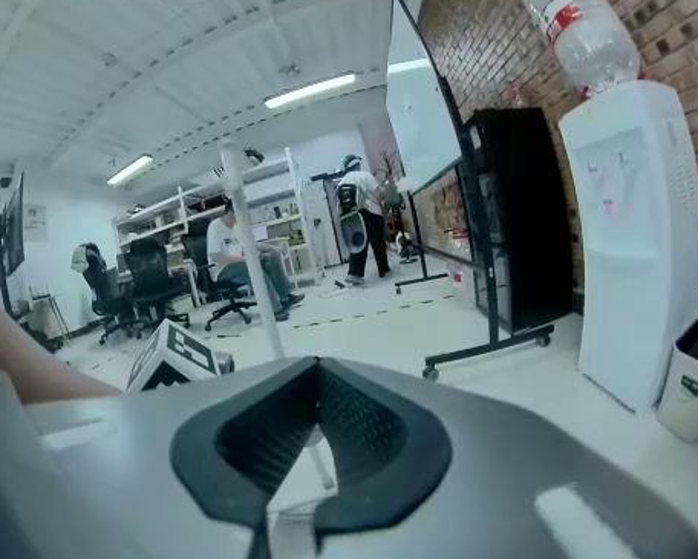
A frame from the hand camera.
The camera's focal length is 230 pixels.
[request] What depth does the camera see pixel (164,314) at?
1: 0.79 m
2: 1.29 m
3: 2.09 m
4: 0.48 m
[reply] 3
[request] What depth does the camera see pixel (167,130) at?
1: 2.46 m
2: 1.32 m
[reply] 1
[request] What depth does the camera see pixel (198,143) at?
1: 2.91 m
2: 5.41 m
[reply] 1
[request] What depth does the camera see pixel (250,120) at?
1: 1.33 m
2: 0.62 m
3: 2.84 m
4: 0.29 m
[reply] 3
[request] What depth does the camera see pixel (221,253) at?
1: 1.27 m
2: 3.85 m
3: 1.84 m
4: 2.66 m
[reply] 3
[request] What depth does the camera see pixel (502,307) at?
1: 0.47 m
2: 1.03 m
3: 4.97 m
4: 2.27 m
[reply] 2
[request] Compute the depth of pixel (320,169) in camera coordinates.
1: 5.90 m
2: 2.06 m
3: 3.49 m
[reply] 3
